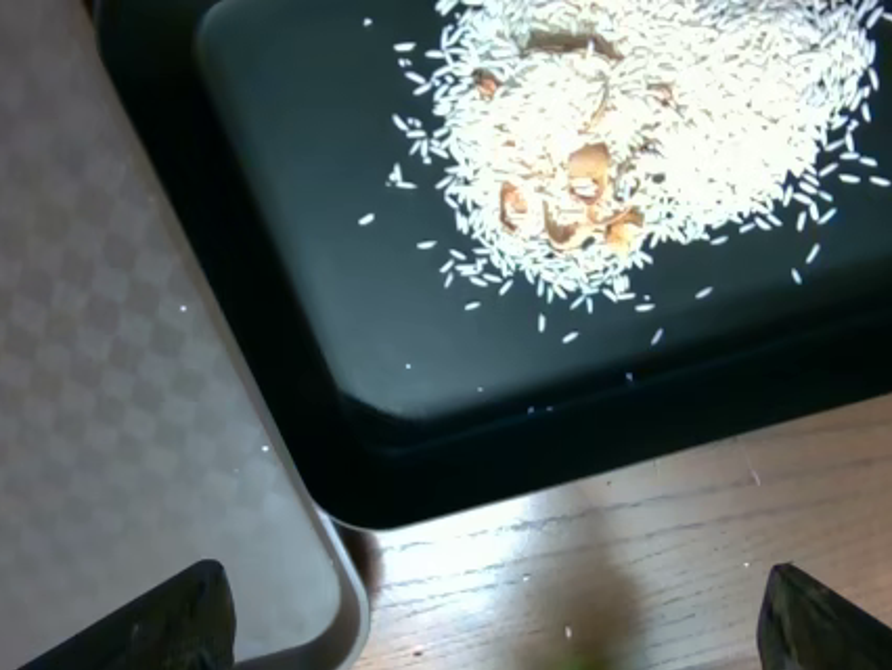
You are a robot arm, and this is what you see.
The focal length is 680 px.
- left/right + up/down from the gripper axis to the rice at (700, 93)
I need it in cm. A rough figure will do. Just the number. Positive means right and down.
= (+7, -6)
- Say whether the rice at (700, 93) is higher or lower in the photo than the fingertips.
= higher
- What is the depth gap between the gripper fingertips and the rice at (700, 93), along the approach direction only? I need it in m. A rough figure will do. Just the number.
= 0.16
